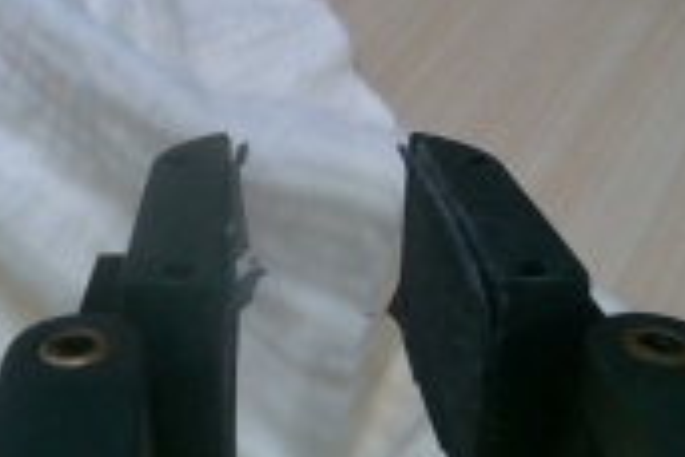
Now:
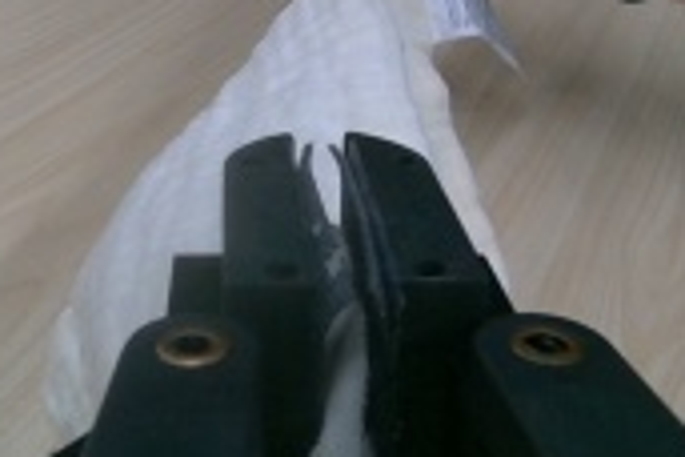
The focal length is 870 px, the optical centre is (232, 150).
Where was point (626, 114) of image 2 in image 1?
out of view
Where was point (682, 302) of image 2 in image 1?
out of view
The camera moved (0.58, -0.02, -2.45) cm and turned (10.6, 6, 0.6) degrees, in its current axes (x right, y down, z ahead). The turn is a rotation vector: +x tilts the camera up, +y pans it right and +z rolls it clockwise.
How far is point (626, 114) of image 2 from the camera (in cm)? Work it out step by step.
Same point in image 1: out of view, so can't triangulate
Depth by eye ≈ 39.6 cm
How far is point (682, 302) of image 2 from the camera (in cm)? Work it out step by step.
Same point in image 1: out of view, so can't triangulate
Depth by eye ≈ 30.6 cm
